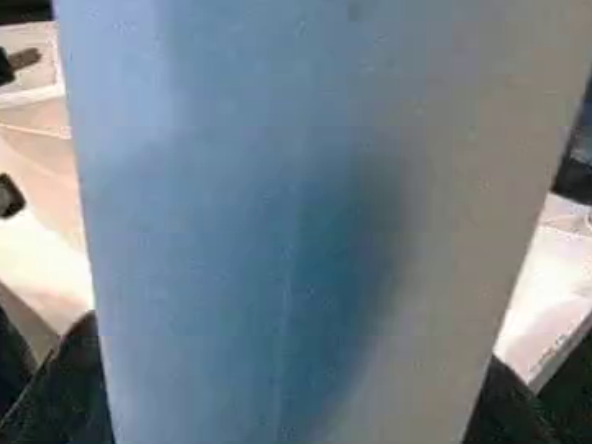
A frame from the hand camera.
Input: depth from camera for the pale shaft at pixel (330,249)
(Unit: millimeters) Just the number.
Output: 50
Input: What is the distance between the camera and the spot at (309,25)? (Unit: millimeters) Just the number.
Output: 43
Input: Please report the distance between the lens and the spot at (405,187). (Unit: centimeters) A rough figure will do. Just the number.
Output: 5
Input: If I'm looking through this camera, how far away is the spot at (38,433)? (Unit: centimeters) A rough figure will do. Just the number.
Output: 7
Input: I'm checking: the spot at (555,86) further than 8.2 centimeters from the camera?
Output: No.
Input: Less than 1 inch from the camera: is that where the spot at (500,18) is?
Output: No.
